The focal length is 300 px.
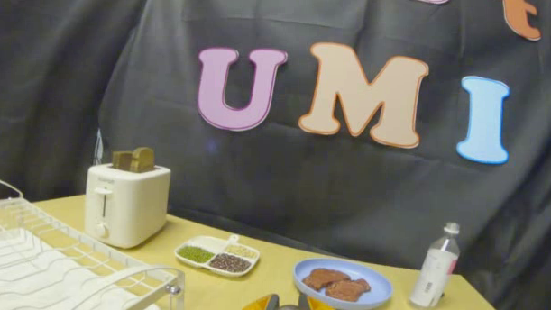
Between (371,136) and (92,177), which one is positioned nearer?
(92,177)

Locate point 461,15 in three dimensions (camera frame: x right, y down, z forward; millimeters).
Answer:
(583, -543, 713)

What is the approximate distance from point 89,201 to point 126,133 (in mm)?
565

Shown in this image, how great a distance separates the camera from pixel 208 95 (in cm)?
92.8

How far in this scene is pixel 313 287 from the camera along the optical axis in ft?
1.515

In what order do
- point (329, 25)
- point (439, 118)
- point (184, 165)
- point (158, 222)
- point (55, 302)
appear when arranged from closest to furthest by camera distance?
point (55, 302)
point (158, 222)
point (439, 118)
point (329, 25)
point (184, 165)

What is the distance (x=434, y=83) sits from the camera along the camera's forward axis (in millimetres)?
735

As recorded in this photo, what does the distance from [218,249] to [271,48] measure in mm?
691

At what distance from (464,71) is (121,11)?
1.240 m

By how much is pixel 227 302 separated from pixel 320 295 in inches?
5.90

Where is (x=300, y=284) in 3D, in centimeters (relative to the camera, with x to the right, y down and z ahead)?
(4.2, 25.3, 45.8)

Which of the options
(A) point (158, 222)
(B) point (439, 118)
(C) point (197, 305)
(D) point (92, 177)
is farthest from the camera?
(B) point (439, 118)

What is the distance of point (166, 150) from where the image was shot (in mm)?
954

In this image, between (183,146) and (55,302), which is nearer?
(55,302)

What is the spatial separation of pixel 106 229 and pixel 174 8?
3.241ft

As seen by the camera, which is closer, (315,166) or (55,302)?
(55,302)

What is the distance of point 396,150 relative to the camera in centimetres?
75.5

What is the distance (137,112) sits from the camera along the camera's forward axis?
99.2cm

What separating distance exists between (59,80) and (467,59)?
1.276 metres

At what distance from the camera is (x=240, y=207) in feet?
2.917

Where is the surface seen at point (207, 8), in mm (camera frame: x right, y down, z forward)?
(-258, -639, 966)

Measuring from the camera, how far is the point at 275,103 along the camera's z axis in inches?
33.97

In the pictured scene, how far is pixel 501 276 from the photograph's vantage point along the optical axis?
0.572 metres
